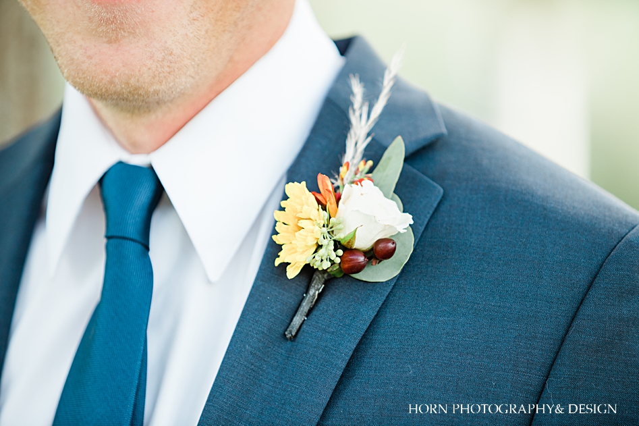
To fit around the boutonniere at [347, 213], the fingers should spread 7 cm.
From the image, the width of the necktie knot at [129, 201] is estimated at 3 cm.
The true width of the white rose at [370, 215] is 4 cm.
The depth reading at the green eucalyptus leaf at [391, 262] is 33 cm.
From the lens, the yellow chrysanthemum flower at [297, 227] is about 33 cm away.
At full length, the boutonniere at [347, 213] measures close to 15 cm.
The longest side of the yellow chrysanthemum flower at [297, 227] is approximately 5 cm.
